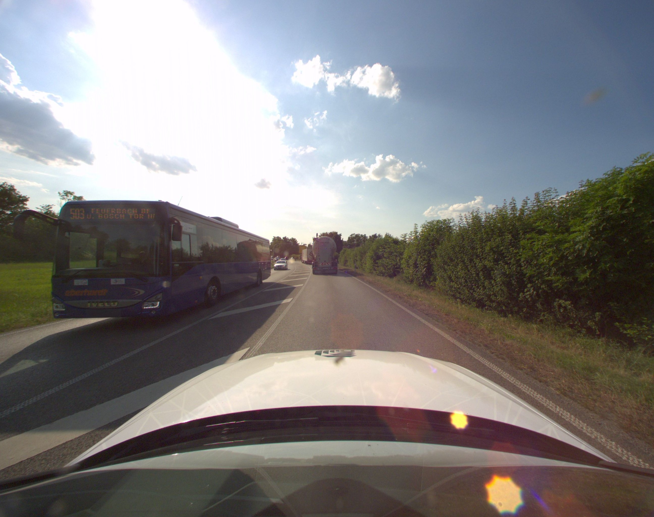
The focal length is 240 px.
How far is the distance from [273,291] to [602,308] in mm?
10861

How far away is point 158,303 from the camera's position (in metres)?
6.31

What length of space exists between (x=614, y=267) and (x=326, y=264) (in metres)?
20.5

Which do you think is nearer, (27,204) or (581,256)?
(581,256)

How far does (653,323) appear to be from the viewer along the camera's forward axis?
3.90 meters

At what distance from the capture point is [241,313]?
6.93 meters

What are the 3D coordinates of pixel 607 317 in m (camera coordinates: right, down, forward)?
(5.29, 1.14, 4.70)

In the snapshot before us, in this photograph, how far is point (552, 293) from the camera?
556 cm

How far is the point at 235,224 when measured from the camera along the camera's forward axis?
35.3 ft

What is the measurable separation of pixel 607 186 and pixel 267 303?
914 cm

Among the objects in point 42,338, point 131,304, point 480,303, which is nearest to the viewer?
point 42,338

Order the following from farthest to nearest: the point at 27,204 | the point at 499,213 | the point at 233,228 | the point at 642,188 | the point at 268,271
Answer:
1. the point at 27,204
2. the point at 268,271
3. the point at 233,228
4. the point at 499,213
5. the point at 642,188

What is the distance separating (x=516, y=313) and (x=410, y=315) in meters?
2.75

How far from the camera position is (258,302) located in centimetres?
880

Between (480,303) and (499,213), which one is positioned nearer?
(480,303)

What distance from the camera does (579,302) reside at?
16.3 feet

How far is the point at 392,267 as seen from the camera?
18.9 metres

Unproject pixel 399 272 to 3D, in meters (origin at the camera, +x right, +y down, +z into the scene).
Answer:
(5.19, 1.14, 18.76)

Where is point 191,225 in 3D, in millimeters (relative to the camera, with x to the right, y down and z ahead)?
(-3837, -862, 6715)

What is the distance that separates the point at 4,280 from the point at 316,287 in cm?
2318

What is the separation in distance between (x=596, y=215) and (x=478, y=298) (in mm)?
3565

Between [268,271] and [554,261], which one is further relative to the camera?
[268,271]

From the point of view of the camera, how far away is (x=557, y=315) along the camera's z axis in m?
5.43
